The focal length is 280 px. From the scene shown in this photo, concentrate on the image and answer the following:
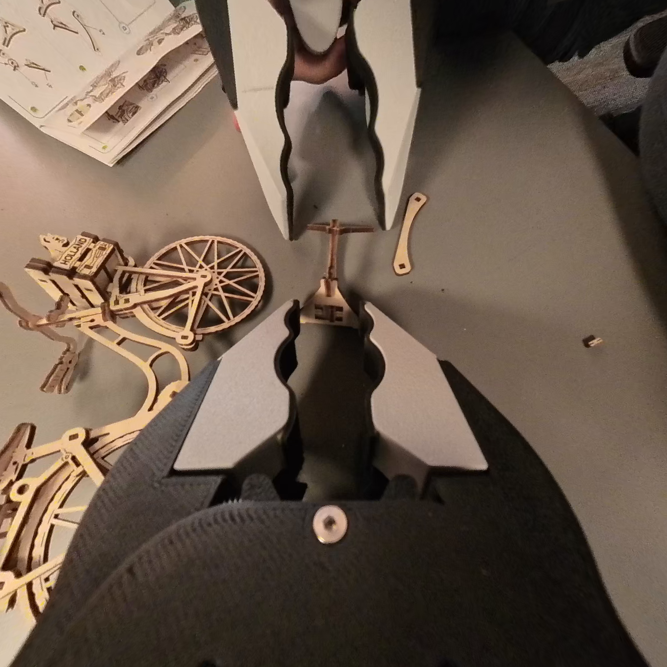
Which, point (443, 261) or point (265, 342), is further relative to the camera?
point (443, 261)

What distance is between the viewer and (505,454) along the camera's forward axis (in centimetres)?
6.6

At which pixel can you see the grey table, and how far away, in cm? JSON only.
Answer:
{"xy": [523, 252], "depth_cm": 15.8}

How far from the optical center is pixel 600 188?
0.167 metres

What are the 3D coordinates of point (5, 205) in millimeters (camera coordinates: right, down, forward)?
(-235, -92, 200)

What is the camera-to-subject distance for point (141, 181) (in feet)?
0.647

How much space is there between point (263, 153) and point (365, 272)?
80 millimetres

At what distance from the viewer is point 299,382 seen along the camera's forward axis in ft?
0.481

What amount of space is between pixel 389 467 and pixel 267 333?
6.4cm

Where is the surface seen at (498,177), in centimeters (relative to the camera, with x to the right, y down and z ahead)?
(10.3, -9.8, 17.5)

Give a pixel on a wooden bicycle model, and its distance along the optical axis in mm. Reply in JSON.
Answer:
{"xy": [144, 288], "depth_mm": 149}

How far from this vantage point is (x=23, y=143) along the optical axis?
0.718ft

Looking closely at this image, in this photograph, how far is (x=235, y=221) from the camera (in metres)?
0.181

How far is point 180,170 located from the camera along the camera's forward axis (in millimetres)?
198

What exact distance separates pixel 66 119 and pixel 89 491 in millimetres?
241

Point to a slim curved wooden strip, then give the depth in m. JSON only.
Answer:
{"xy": [405, 234], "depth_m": 0.164}

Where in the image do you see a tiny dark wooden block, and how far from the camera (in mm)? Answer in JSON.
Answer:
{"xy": [593, 341], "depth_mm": 137}

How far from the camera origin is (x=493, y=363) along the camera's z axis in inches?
5.58

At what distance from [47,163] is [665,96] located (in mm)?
394

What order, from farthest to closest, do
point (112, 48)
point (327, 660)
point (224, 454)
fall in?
point (112, 48)
point (224, 454)
point (327, 660)

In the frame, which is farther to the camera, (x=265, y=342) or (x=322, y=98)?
(x=322, y=98)
